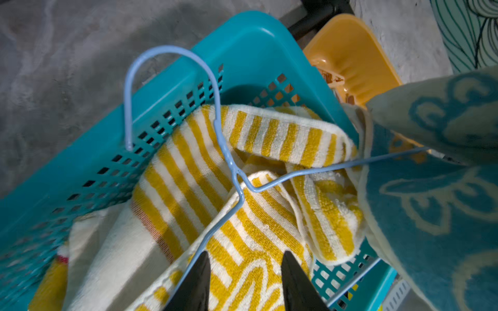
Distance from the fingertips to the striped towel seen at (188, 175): 8.7cm.
